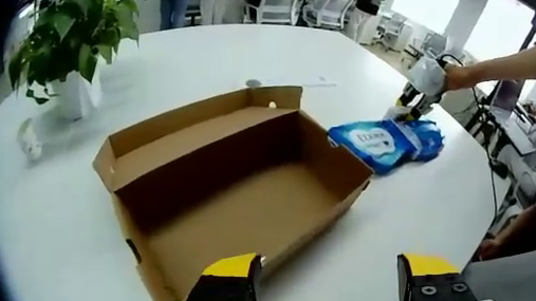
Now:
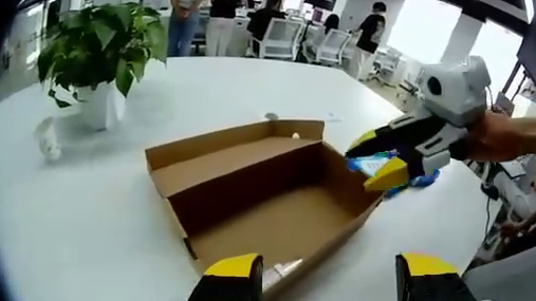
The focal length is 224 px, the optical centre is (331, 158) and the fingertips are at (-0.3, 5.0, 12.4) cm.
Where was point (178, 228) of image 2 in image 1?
[124, 226]
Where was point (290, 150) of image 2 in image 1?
[261, 121]
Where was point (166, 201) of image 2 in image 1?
[114, 195]
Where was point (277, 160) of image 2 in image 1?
[248, 133]
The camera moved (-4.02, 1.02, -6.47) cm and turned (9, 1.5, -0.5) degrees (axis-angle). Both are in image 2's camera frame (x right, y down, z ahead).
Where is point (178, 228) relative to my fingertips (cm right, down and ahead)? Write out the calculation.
In image 1: (124, 226)
Lens distortion: too large to triangulate
Depth by eye ≈ 19.3 cm
Right of the camera ≈ -16.7 cm
Down from the camera ≈ 7.6 cm
Offset = (right, down, depth) − fingertips = (-16.7, 7.6, 19.3) − (-0.3, 5.0, 12.4) = (-16.4, 2.6, 6.9) cm
Between the fingers? no
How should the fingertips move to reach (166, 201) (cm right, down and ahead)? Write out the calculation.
In image 1: (114, 195)
Lens distortion: too large to triangulate
Depth by eye ≈ 20.5 cm
Right of the camera ≈ -19.2 cm
Down from the camera ≈ 4.9 cm
Offset = (right, down, depth) − fingertips = (-19.2, 4.9, 20.5) − (-0.3, 5.0, 12.4) = (-18.9, -0.1, 8.1) cm
Between the fingers? no
